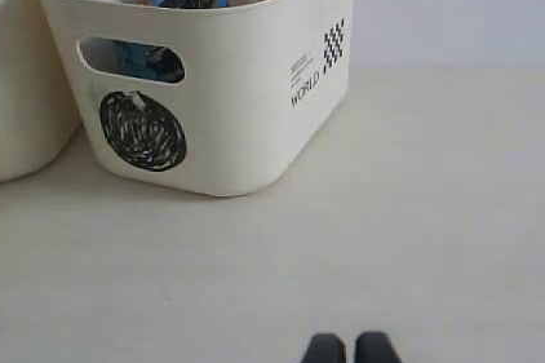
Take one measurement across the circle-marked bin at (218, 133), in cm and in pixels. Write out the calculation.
Physical size ≈ 22.9 cm
Opposite edges: (63, 60), (348, 60)
Apparent size = 348 - 63 = 285 px
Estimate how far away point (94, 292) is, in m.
0.387
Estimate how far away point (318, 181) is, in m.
0.489
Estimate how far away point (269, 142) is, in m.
0.454
